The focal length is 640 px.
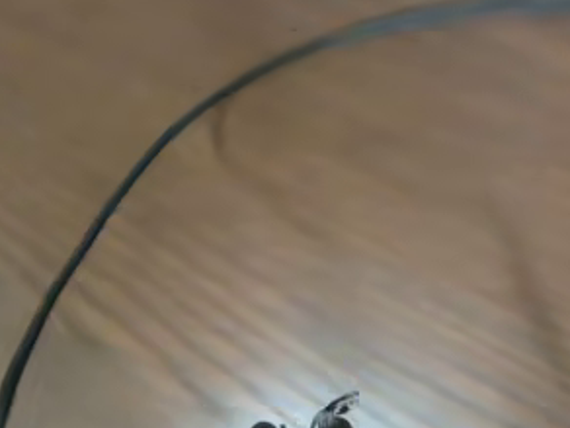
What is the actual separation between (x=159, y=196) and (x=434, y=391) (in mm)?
165

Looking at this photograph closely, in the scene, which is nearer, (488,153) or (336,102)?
(488,153)

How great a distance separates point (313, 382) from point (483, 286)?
0.284 feet

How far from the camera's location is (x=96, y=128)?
13.63 inches

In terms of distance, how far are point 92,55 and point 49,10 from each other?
0.044m

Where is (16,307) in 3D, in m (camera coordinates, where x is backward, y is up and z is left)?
(-0.353, -0.053, 0.150)

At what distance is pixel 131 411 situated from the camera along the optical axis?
1.040ft

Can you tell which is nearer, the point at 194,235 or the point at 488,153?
the point at 488,153

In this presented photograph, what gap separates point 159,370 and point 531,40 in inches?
9.03

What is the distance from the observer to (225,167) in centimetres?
31.4

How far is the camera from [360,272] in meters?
0.282

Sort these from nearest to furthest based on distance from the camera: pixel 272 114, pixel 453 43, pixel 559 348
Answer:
pixel 559 348, pixel 453 43, pixel 272 114

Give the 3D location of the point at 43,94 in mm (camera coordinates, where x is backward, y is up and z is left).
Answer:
(-363, 67, 136)

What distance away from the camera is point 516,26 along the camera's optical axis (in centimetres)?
27.1

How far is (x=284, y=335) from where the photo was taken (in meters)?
0.292

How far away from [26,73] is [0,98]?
22 mm

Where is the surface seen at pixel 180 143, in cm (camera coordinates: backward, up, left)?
(-32.5, 3.5, 5.3)

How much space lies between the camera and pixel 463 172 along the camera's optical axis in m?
0.271

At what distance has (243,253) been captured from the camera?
0.305 metres

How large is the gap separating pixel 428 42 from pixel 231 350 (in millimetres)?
168

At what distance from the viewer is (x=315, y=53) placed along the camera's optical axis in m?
0.304

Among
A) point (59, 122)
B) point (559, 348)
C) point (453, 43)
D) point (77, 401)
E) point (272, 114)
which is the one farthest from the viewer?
point (59, 122)

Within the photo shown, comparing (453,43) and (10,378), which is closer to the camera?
(453,43)
